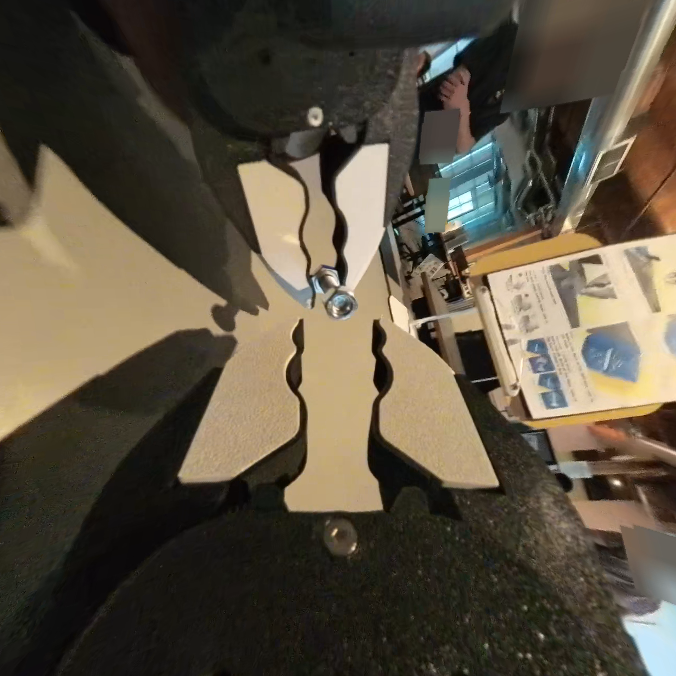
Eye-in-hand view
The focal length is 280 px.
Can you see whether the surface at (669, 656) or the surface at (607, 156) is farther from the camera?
The surface at (669, 656).
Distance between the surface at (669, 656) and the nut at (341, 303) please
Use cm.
834.6 cm.
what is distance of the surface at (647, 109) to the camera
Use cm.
344.8 cm.
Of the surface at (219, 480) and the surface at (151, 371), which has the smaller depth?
The surface at (219, 480).
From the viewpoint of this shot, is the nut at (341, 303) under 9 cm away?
No.
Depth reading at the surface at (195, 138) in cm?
10.6 cm.
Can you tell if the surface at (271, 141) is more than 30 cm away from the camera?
No.
